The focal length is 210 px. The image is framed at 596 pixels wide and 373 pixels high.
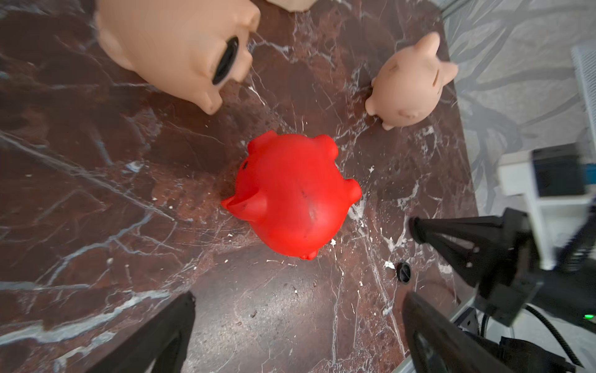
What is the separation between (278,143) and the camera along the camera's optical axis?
18.0cm

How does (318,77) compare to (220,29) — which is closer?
(220,29)

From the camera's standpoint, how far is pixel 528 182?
16.8cm

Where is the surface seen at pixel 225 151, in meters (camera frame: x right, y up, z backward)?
(-0.081, 0.037, -0.240)

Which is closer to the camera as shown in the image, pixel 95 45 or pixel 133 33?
pixel 133 33

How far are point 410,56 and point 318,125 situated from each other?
16.7 centimetres

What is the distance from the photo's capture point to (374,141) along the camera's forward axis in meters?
0.38

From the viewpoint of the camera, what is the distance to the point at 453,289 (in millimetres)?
462

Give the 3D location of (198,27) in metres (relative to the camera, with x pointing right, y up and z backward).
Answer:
(-0.069, 0.103, -0.146)

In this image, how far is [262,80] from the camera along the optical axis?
0.27 m

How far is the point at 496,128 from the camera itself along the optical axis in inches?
22.78

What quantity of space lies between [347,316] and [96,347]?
27.8cm

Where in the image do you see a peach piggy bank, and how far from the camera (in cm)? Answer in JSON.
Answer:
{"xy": [174, 45], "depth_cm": 14.7}

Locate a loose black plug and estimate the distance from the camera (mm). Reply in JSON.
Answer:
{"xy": [404, 272], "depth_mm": 372}

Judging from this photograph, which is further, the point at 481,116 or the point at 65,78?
the point at 481,116

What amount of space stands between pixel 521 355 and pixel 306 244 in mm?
441

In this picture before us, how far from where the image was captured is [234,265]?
0.23 meters

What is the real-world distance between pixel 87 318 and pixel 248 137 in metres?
0.21

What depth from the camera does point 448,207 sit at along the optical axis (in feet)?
1.61
